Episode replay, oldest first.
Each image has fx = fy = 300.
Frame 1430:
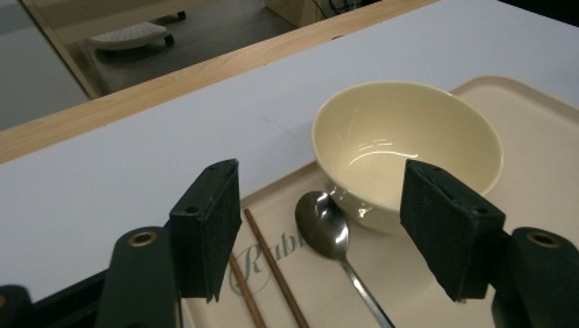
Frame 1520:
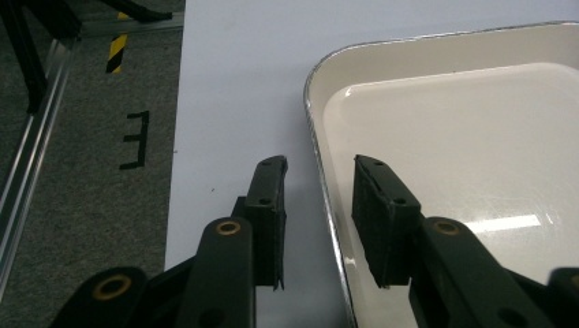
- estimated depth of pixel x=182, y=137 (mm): 132
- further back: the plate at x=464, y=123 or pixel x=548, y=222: plate at x=464, y=123
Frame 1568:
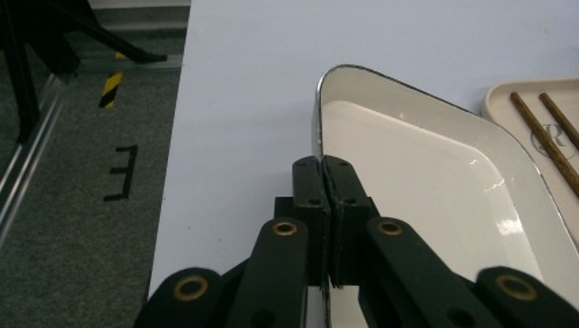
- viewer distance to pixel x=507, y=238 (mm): 168
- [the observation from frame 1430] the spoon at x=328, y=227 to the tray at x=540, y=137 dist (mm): 228
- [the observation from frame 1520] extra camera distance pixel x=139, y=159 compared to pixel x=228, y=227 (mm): 776
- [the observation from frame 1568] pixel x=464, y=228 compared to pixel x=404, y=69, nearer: pixel x=464, y=228
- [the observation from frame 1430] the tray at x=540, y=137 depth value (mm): 275
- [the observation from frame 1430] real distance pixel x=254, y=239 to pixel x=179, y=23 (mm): 1964
